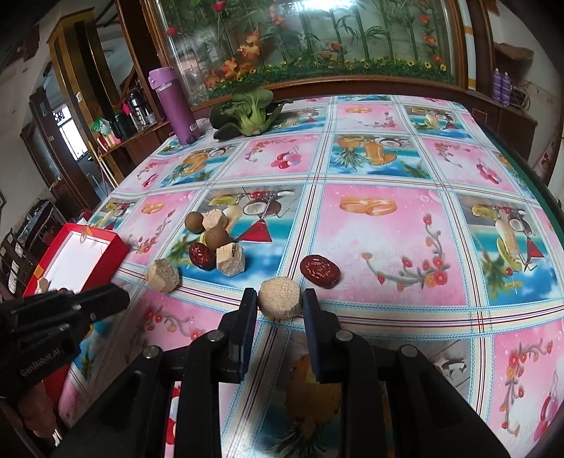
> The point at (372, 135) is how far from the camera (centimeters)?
28.4 cm
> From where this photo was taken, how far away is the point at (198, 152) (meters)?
0.397 m
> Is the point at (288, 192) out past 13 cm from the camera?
Yes
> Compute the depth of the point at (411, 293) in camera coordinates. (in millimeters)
123 mm
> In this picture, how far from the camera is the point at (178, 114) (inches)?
16.5 in
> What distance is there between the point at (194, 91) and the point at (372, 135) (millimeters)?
1410 mm
